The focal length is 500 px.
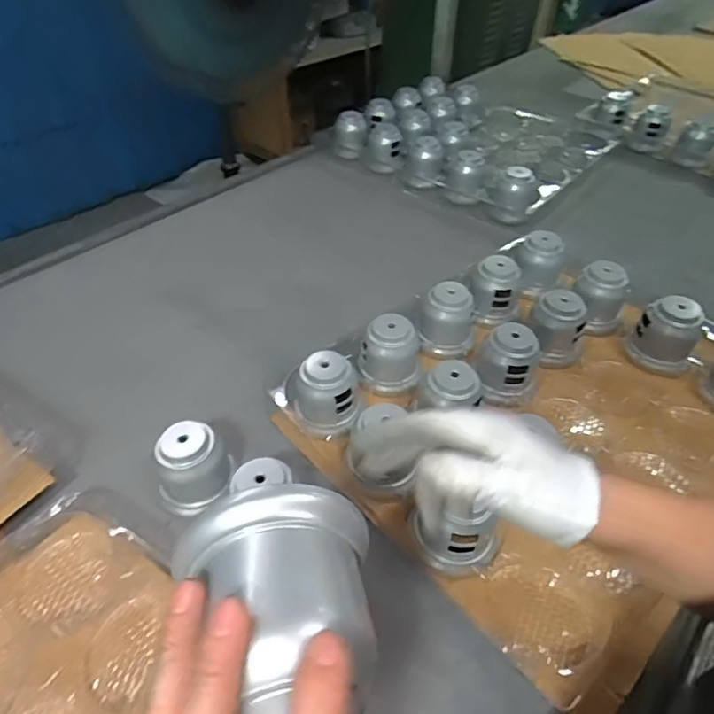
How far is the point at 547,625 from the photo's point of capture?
0.47 m

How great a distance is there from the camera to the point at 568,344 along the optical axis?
69.3 cm

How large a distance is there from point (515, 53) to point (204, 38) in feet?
5.11

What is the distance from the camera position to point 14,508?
0.51 meters

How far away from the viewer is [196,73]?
121.6 cm

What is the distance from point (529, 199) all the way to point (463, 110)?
0.51 meters

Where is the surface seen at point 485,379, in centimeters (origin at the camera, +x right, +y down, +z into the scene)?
(16.7, 2.9, 65.2)

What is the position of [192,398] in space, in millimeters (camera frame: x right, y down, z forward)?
(-256, 64, 779)

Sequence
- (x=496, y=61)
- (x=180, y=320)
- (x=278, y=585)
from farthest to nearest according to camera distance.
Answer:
1. (x=496, y=61)
2. (x=180, y=320)
3. (x=278, y=585)

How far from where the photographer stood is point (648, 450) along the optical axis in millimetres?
611

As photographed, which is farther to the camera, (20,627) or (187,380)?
(187,380)

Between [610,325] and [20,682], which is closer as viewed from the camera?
[20,682]

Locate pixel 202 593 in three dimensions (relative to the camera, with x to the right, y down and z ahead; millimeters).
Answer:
(-60, 91, 193)

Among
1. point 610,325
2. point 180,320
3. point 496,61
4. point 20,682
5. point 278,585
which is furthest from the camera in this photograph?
point 496,61

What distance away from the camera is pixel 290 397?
2.021ft

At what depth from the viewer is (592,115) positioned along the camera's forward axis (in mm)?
1315

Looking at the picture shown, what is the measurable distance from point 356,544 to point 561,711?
1.074 ft

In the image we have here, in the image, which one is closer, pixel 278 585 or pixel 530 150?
pixel 278 585

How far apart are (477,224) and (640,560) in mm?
824

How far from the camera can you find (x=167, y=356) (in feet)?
2.64

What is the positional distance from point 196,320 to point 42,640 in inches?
20.52

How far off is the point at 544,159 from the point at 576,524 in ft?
3.87

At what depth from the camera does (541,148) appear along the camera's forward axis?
49.30 inches
